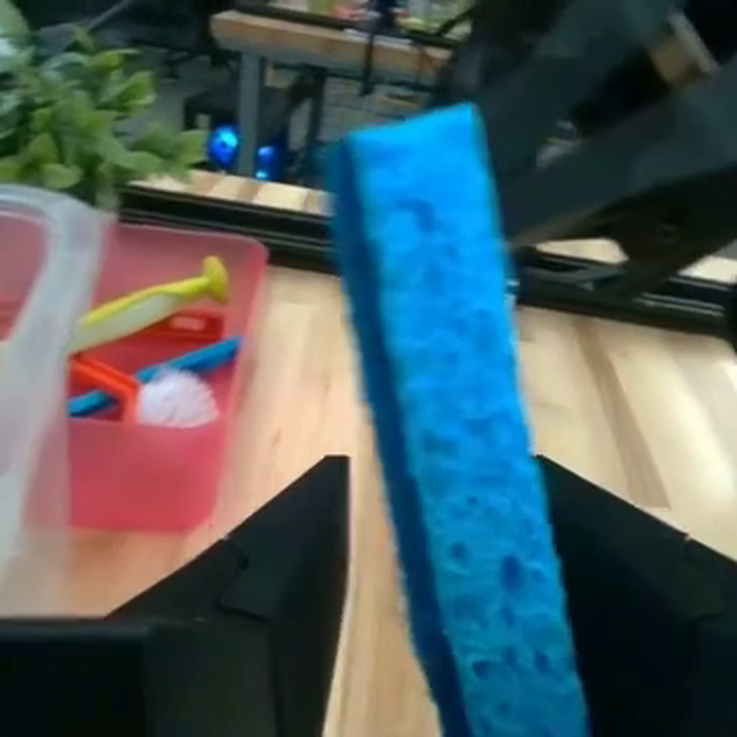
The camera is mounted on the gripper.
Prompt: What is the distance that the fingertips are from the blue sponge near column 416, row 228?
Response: 5.5 cm

